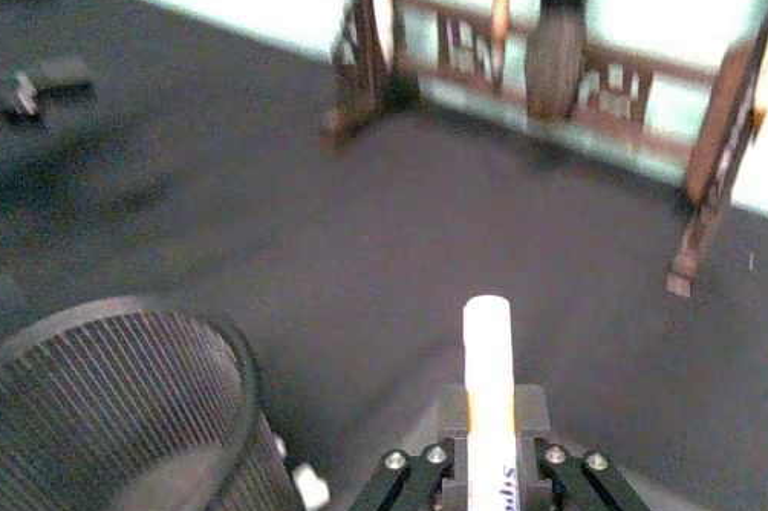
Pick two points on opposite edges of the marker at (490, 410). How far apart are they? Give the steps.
Real span: about 1.2 cm
Edge pixels: (467, 411), (514, 410)
Span in the image = sqrt((514 - 467)^2 + (411 - 410)^2) = 47 px
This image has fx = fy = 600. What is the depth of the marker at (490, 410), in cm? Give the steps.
Depth = focal length * real span / span in the image = 600 * 1.2 / 47 = 15.3 cm
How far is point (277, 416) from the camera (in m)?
0.27
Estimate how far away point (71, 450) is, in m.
0.21
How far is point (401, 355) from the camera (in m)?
0.30
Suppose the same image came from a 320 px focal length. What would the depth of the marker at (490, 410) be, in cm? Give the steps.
Depth = focal length * real span / span in the image = 320 * 1.2 / 47 = 8.2 cm
